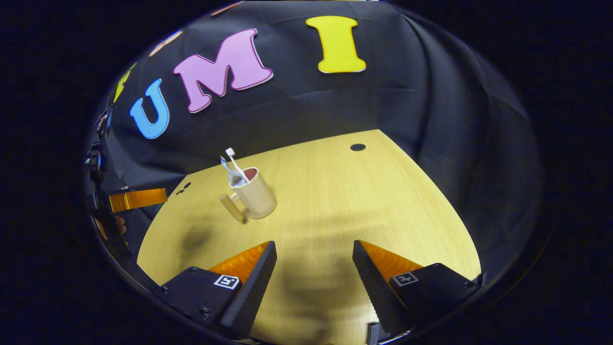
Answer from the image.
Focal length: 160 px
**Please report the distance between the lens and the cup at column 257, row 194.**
31.9cm or so.

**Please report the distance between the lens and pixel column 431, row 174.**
47.9cm or so.

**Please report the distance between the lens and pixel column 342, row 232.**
26.7cm or so.

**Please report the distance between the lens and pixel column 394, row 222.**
24.8cm or so.

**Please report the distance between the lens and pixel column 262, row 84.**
41.6cm or so.

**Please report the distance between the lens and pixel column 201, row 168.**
69.8cm or so.

